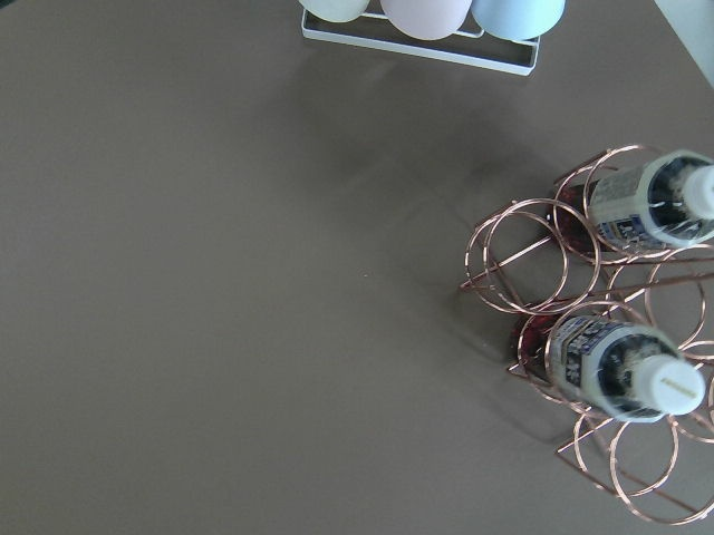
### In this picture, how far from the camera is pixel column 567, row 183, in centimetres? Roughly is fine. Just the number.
50

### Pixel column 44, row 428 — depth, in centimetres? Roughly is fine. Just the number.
47

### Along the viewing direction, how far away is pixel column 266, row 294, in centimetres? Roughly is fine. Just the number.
49

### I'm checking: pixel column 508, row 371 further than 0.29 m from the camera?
Yep

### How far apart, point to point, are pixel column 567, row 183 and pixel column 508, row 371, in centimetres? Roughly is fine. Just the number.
19

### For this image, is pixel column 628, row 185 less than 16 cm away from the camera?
Nope

